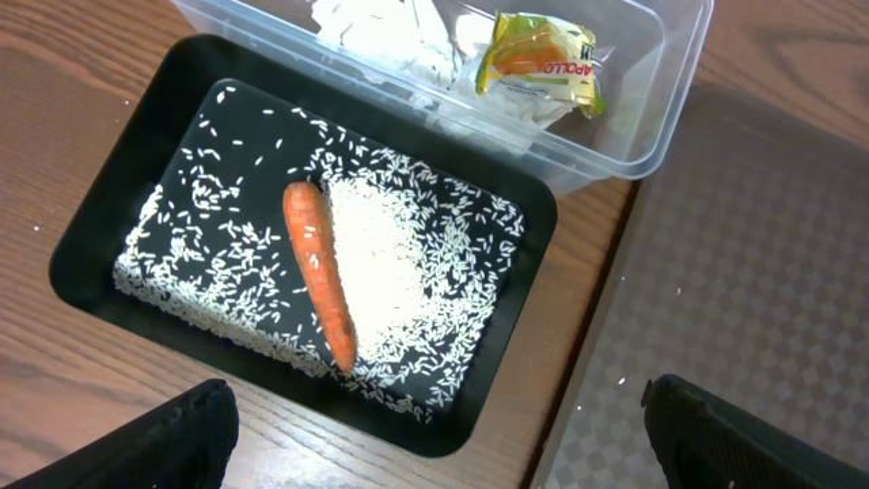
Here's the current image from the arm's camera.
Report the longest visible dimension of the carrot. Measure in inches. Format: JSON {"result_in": 5.1}
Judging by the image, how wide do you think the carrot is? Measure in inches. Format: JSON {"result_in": 0.9}
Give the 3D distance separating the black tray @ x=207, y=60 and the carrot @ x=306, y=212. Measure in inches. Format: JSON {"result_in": 5.0}
